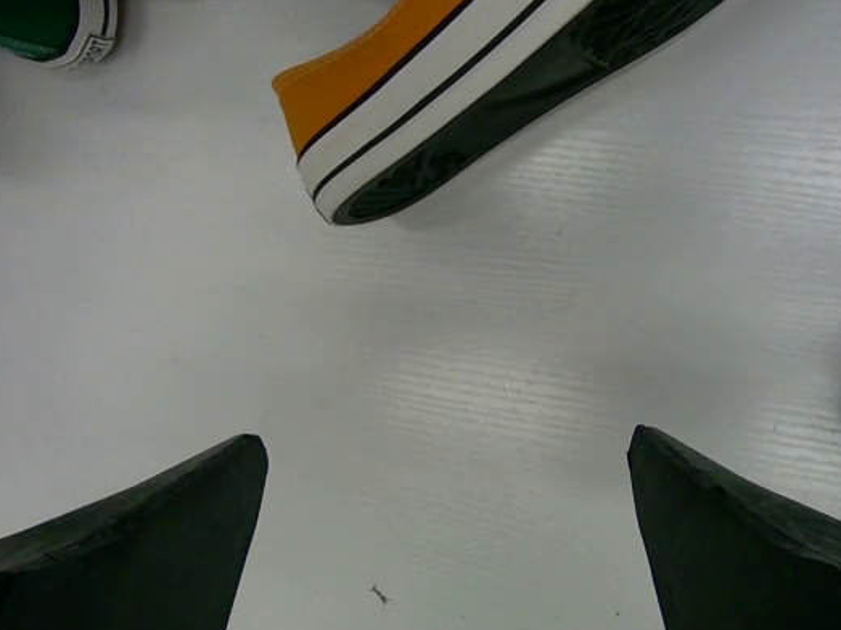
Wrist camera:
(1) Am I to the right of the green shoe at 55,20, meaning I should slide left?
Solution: Yes.
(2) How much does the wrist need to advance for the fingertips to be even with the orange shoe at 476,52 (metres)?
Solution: ~0.127 m.
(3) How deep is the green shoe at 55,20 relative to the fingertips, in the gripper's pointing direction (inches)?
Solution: ~9.3 in.
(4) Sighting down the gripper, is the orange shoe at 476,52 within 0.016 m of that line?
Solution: No.
